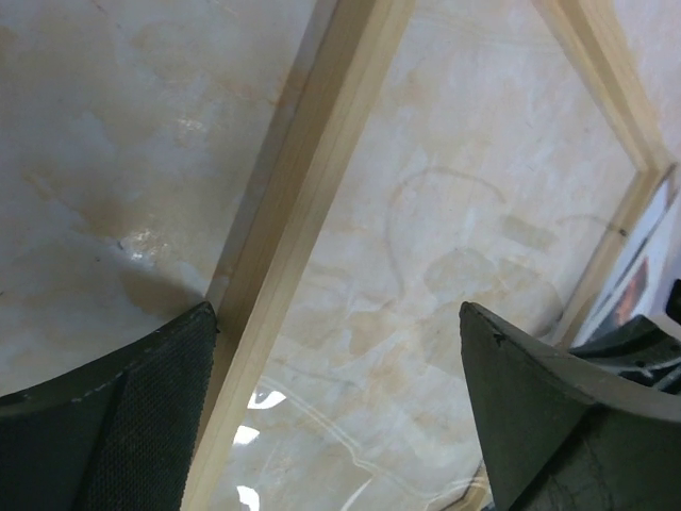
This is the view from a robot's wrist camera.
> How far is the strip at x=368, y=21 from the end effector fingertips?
9.3 cm
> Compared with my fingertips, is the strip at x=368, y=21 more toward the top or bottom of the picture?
top
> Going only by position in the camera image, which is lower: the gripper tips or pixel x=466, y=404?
pixel x=466, y=404
